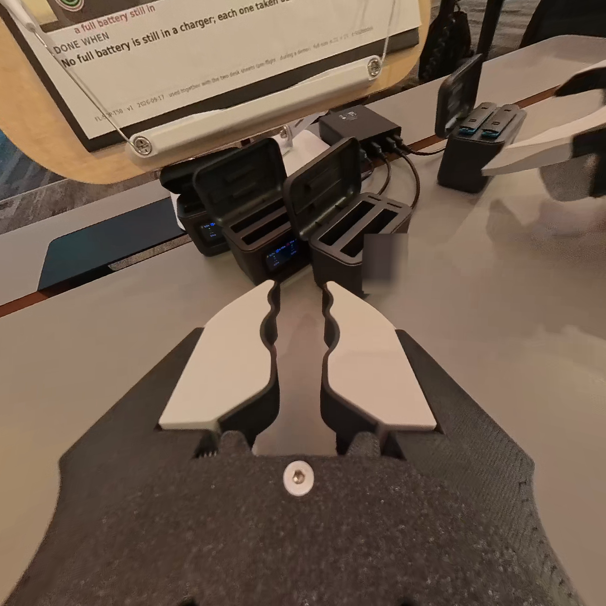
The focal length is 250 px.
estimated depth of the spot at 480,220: 24 centimetres
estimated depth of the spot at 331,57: 20 centimetres
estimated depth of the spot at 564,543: 12 centimetres
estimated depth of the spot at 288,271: 22 centimetres
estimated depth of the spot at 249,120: 19 centimetres
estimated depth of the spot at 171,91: 18 centimetres
